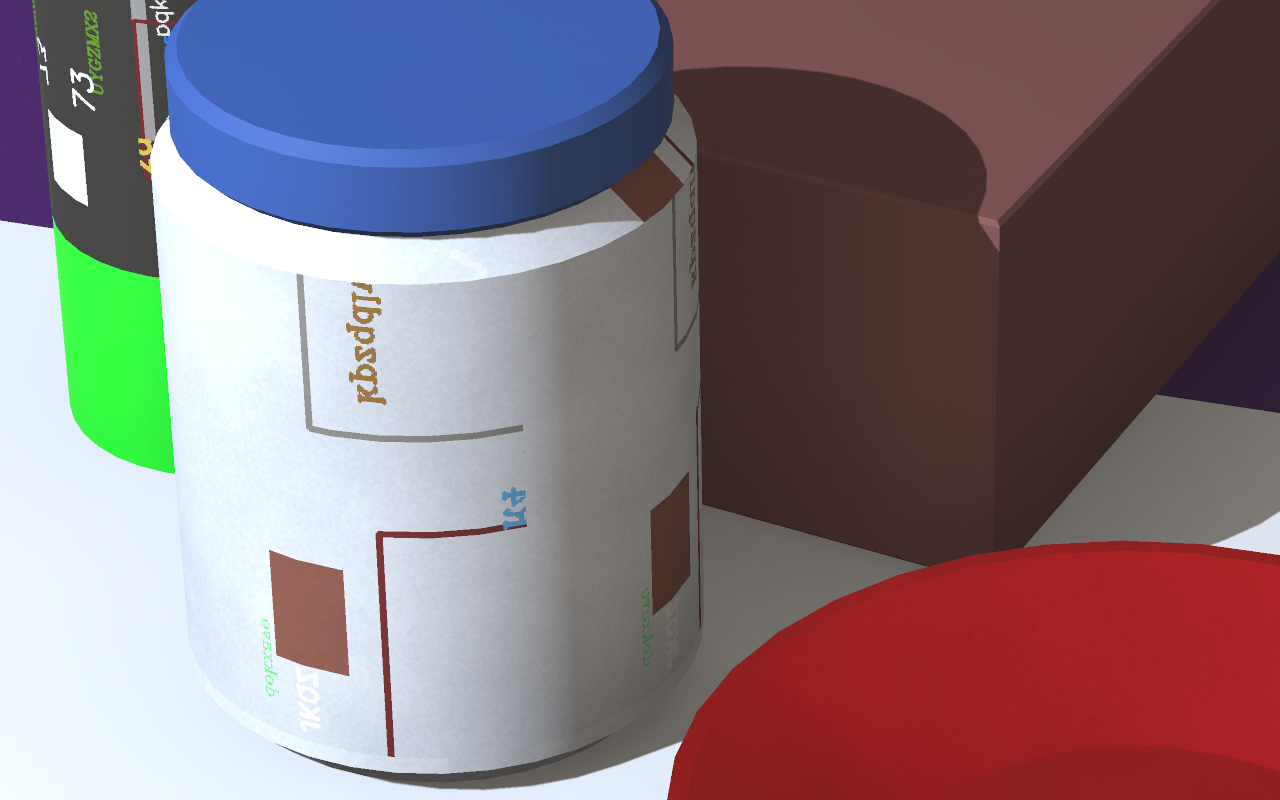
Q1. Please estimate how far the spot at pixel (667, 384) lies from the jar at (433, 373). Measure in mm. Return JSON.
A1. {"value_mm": 45}

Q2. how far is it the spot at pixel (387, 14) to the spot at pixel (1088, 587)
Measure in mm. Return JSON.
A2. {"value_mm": 148}

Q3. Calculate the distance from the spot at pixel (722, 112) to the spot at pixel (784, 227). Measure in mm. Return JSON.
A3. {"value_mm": 25}

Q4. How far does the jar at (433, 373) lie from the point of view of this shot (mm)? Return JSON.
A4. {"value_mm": 754}

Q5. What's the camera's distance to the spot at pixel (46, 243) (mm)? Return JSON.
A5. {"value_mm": 952}

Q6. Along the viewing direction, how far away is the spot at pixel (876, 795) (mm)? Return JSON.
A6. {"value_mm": 783}

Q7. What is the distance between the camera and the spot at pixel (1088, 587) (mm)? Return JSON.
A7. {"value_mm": 811}

